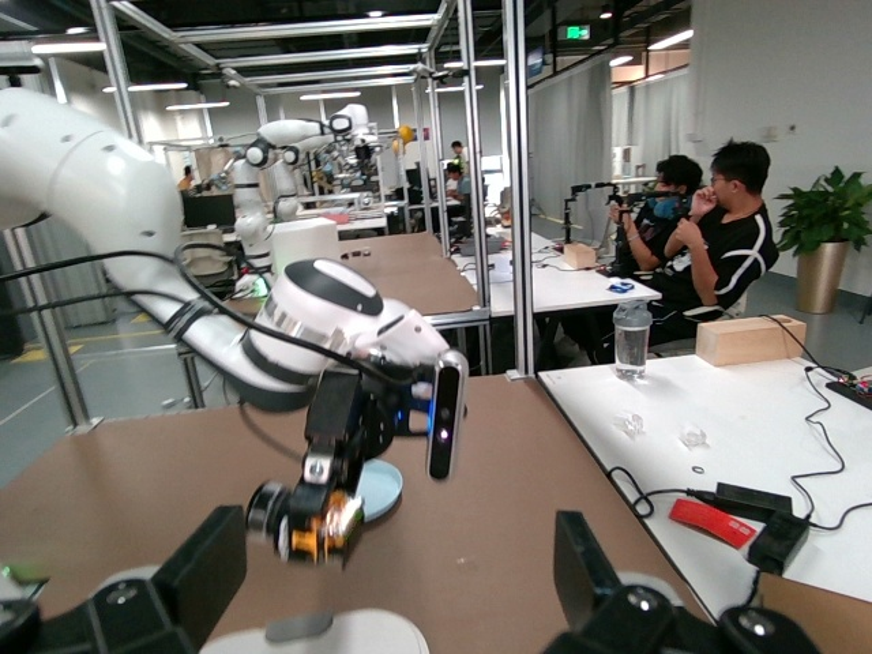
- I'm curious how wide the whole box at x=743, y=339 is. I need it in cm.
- around 11.5 centimetres
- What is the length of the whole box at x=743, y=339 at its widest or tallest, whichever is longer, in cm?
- around 26.6 centimetres
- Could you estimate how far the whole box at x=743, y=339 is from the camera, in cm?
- around 135.3 centimetres
